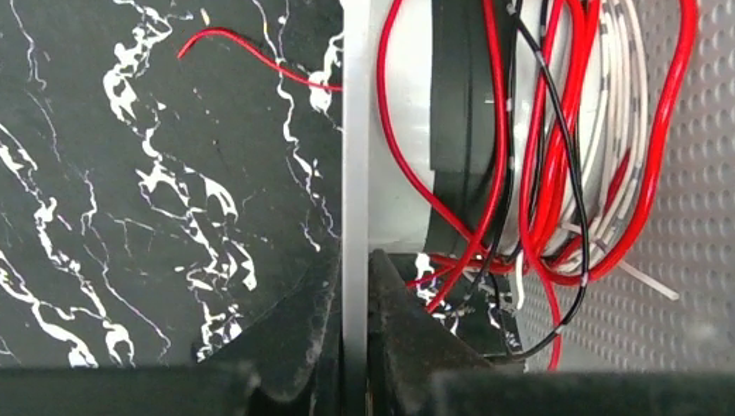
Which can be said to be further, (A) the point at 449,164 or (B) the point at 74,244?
(B) the point at 74,244

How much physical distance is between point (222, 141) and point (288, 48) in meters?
0.07

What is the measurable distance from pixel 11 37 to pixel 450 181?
0.876ft

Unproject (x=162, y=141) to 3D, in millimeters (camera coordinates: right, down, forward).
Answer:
(-109, -36, 323)

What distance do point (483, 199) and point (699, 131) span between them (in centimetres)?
4.8

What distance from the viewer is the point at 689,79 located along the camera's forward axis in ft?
0.42

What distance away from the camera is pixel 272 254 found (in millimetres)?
355

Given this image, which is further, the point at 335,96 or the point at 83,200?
the point at 83,200

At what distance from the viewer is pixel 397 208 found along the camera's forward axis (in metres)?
0.15

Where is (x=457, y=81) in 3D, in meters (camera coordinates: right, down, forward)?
(0.021, -0.029, 0.139)

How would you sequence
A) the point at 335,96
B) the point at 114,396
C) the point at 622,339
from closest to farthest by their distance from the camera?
the point at 114,396 < the point at 622,339 < the point at 335,96

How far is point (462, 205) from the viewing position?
14.8 cm

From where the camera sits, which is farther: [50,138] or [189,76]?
[50,138]

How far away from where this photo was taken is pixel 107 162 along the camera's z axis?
0.34 m

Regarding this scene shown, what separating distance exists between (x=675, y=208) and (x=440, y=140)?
0.173ft

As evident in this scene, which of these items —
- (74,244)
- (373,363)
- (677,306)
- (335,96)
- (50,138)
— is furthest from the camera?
(74,244)

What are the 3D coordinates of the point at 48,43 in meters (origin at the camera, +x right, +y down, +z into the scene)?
(-0.160, -0.083, 0.301)

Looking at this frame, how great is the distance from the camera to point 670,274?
13.3 cm

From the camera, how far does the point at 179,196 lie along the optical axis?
34.3cm

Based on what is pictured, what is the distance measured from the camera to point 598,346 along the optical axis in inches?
6.66

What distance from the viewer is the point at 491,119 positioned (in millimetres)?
140

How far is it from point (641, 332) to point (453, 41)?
81mm

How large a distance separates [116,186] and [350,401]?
0.30 meters
